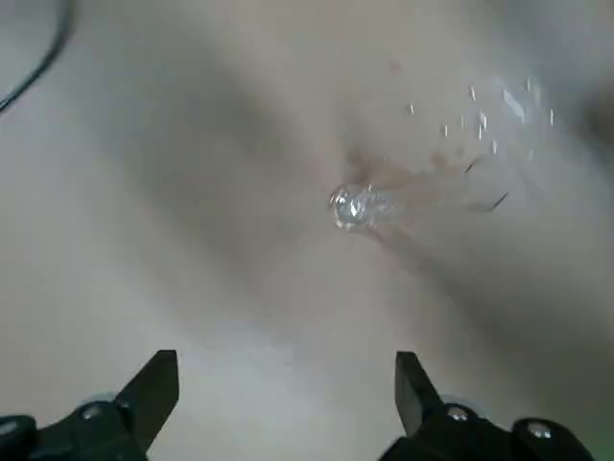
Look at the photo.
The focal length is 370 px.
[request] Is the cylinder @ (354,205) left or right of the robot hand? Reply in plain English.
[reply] The lateral correction needed for the cylinder @ (354,205) is to the right.
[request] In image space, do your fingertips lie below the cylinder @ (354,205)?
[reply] Yep.
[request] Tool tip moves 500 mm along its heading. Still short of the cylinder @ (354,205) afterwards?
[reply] Nope
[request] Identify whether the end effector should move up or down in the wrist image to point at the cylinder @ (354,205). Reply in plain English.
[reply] To point right at the cylinder @ (354,205), the image-frame shift for the gripper is up.
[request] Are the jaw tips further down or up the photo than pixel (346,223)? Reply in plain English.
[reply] In the photo, the jaw tips appear further down.
